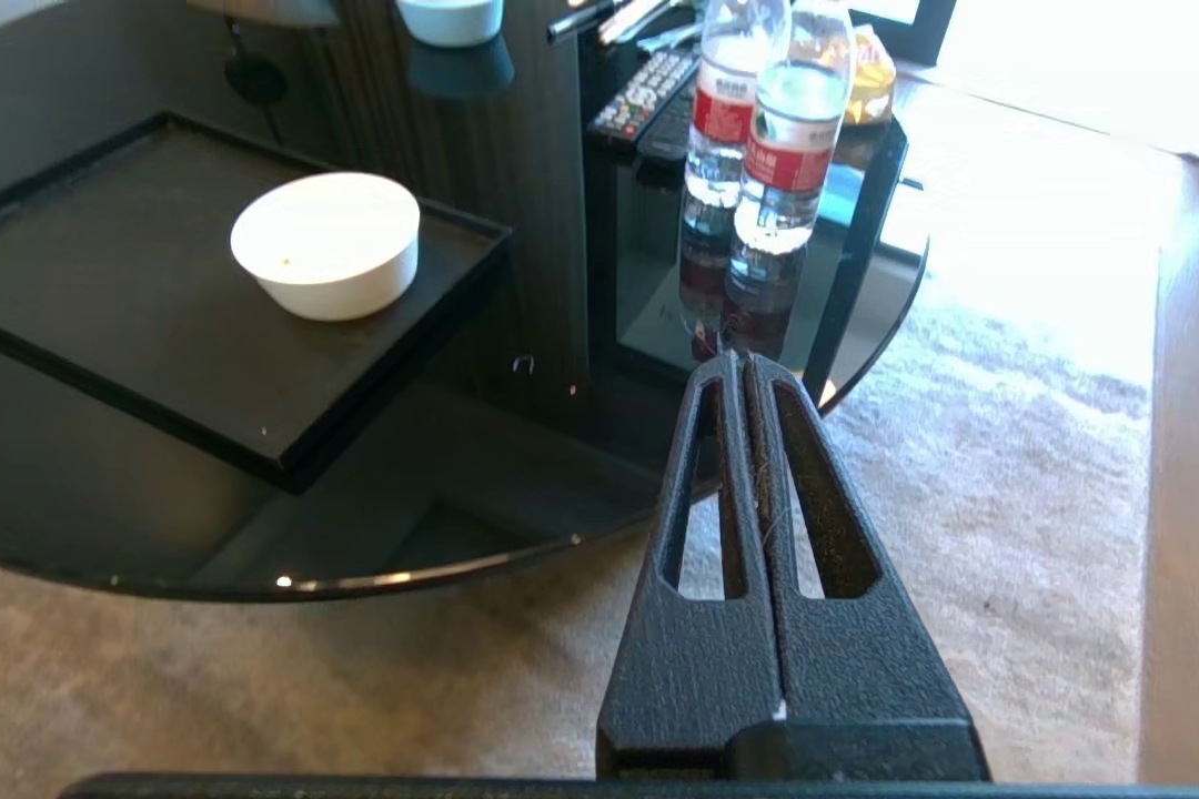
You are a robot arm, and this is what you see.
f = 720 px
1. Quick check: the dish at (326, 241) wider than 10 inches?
No.
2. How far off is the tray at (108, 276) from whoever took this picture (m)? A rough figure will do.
Around 0.49 meters.
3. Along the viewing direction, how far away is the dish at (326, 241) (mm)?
Around 501 millimeters.
